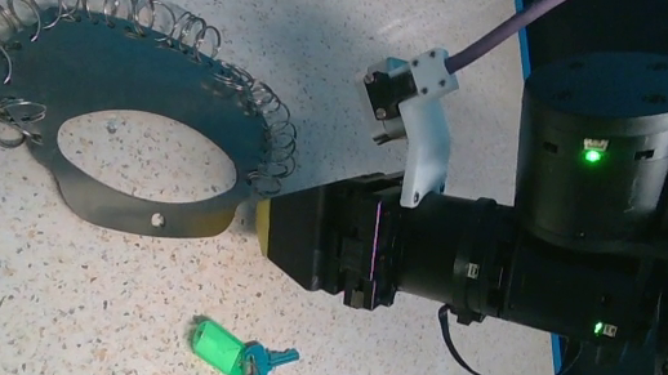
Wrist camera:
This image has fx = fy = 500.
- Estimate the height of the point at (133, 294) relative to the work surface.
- Roughly 0.0 cm.
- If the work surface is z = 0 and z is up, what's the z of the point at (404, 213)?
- Roughly 11.2 cm.
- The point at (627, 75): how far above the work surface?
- Roughly 21.2 cm.
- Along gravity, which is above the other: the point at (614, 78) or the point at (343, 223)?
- The point at (614, 78).
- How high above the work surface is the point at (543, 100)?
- Roughly 19.0 cm.
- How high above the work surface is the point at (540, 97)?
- Roughly 18.9 cm.
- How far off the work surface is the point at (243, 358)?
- Roughly 0.0 cm.
